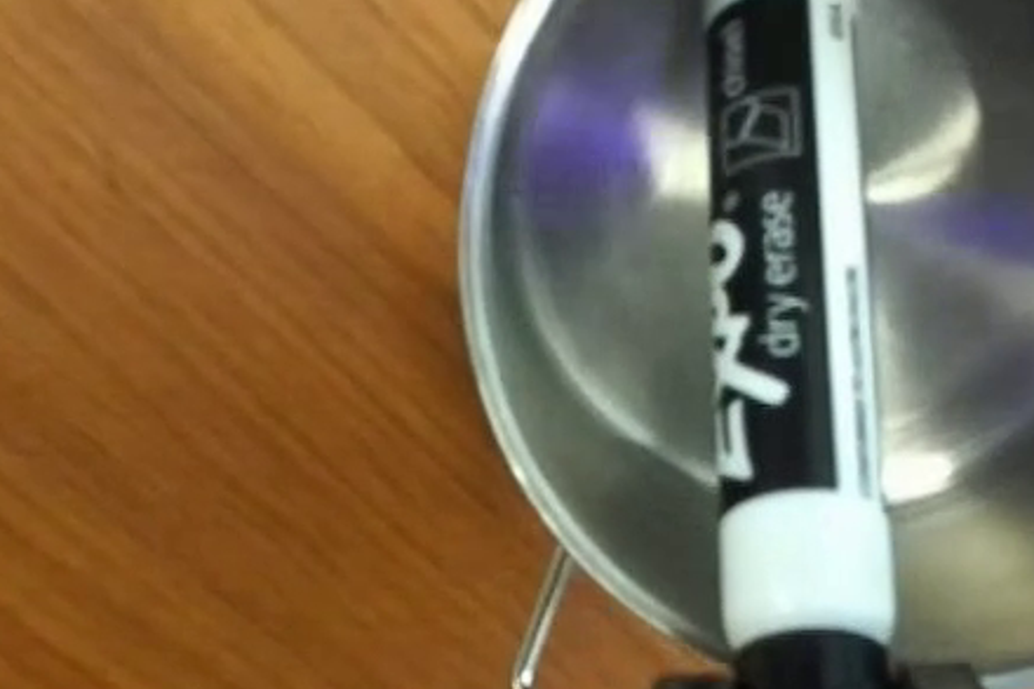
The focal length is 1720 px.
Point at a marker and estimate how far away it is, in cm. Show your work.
Position in the image: (804, 532)
Edge pixels: (717, 374), (872, 368)
Size in pixels = sqrt((872 - 717)^2 + (374 - 368)^2) = 155 px
Physical size ≈ 1.6 cm
Depth = focal length * physical size / size in pixels = 1720 * 1.6 / 155 = 17.8 cm
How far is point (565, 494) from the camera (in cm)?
18.6
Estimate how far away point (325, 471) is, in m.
0.25
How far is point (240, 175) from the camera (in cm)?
23.6
